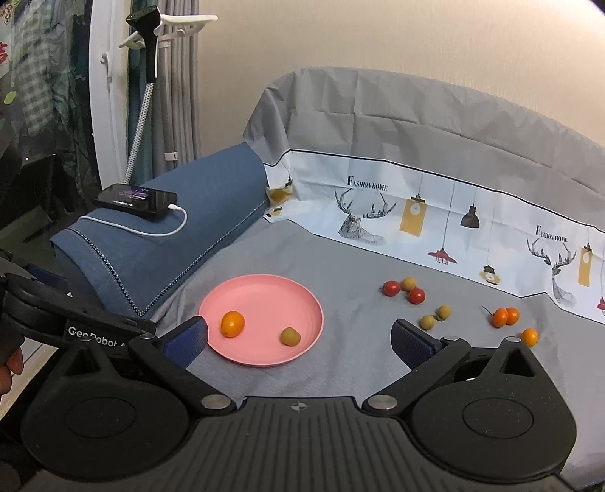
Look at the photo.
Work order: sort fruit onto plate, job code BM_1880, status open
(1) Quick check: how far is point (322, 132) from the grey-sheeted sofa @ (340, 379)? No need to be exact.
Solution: 25 inches
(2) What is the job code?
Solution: BM_1880
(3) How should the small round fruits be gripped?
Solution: Gently, to avoid crushing them
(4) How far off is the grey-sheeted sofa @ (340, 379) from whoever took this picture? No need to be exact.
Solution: 15 inches
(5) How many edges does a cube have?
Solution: Twelve edges
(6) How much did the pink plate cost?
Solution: Can't tell from the photo
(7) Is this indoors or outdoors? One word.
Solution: Indoors
